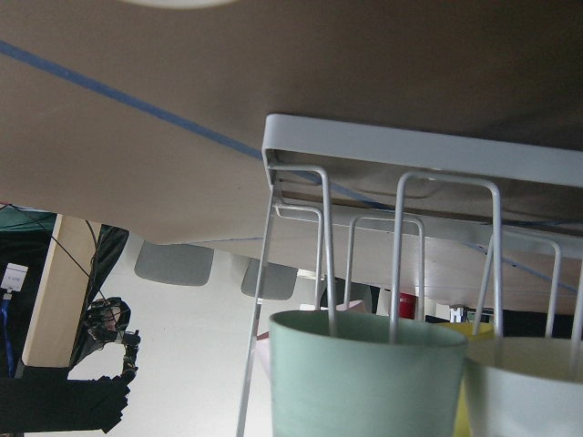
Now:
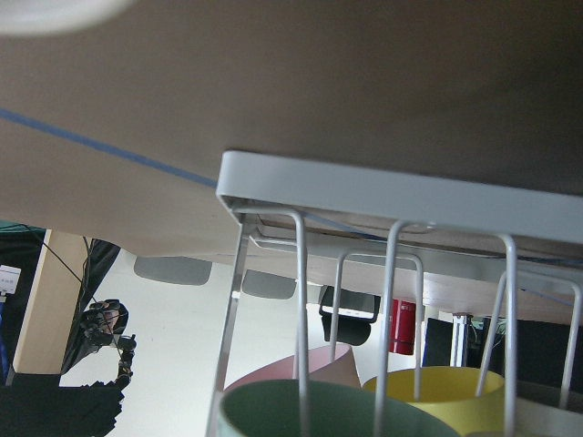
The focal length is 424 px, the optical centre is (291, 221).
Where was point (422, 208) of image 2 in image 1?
[426, 157]
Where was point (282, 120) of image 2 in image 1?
[322, 83]
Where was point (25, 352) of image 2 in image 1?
[35, 345]
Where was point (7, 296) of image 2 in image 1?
[13, 293]
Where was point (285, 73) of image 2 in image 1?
[331, 41]
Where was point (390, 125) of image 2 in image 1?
[403, 84]
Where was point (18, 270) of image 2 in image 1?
[25, 268]
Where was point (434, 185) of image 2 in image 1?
[435, 139]
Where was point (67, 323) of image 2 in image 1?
[76, 316]
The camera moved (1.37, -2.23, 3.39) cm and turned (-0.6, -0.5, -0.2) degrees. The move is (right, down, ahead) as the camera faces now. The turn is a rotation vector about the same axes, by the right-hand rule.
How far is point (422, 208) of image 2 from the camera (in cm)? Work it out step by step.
Same point in image 1: (426, 157)
Lens distortion: small
With the camera's turn undone = (426, 157) rotated by (0.6, 0.5, 0.2) degrees = (431, 153)
Parallax in y = 153 − 208 = -55 px
Pixels from centre = 153 − 221 = -68 px
Depth = (focal length × move down − pixels from centre × move ahead) ÷ parallax = (424 × (-2.23) − (-68) × 3.39) ÷ (-55) = (-945.52 − (-230.52)) ÷ (-55) = -715 ÷ (-55) = 13.0 cm
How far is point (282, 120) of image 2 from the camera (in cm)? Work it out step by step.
Same point in image 1: (322, 83)
Lens distortion: small
With the camera's turn undone = (322, 83) rotated by (0.6, 0.5, 0.2) degrees = (326, 78)
Parallax in x = 326 − 282 = 44 px
Pixels from centre = 326 − 291 = 35 px
Depth = (focal length × move right − pixels from centre × move ahead) ÷ parallax = (424 × 1.37 − 35 × 3.39) ÷ 44 = (580.88 − 118.65) ÷ 44 = 462.23 ÷ 44 = 10.5 cm
